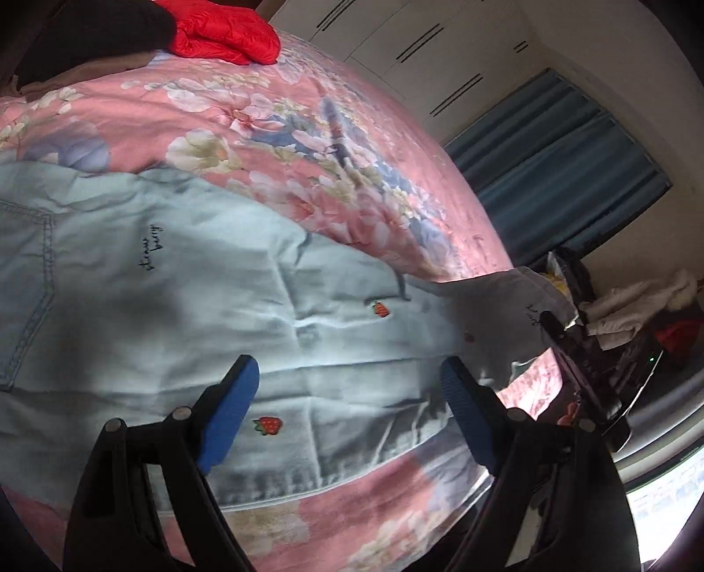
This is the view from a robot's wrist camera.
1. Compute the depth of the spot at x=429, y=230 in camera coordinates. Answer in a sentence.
The spot at x=429, y=230 appears at a camera distance of 453 millimeters.
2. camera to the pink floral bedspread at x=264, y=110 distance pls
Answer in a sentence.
In this image, the depth of the pink floral bedspread at x=264, y=110 is roughly 293 millimeters.
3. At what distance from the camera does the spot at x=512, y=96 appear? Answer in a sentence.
In camera coordinates, the spot at x=512, y=96 has a depth of 1985 millimeters.
